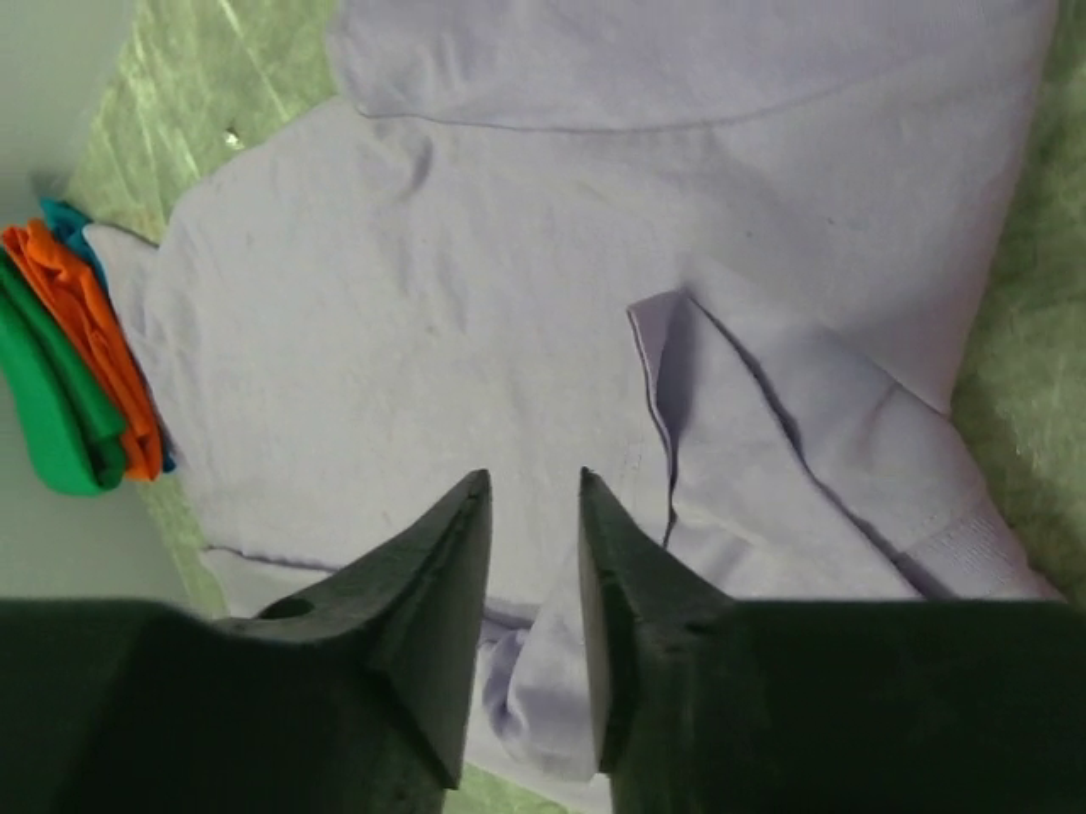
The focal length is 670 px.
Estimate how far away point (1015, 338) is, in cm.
14.9
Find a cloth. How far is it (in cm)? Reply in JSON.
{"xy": [61, 280], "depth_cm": 50.3}
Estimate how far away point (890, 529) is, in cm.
18.5
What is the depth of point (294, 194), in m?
0.31
